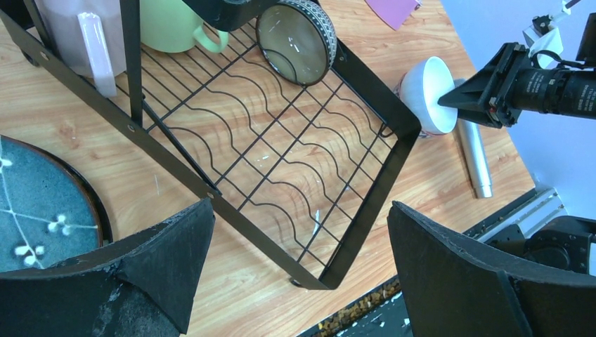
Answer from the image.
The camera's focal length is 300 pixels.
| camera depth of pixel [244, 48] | 0.43 meters |
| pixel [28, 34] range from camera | 0.25 meters |
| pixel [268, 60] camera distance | 0.42 meters |
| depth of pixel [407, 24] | 0.63 meters |
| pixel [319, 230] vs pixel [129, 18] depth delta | 0.21 meters |
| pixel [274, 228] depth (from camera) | 0.37 meters |
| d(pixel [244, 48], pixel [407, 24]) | 0.39 meters |
